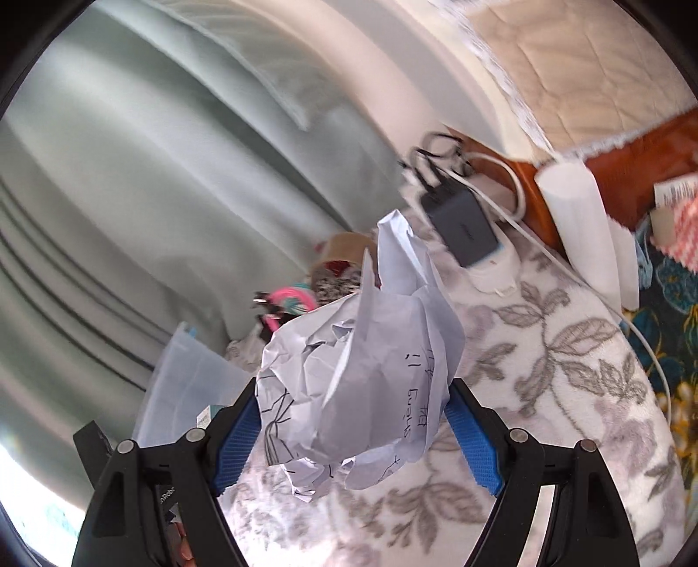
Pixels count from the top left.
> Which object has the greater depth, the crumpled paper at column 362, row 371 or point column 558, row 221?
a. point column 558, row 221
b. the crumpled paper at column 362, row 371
a. point column 558, row 221
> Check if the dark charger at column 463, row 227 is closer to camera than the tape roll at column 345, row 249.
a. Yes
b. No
a. Yes
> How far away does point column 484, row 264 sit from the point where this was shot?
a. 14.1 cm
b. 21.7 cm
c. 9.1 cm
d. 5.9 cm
b. 21.7 cm
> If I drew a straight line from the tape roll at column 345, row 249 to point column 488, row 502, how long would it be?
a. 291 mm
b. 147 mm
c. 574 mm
a. 291 mm
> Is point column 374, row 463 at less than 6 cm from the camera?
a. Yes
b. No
b. No
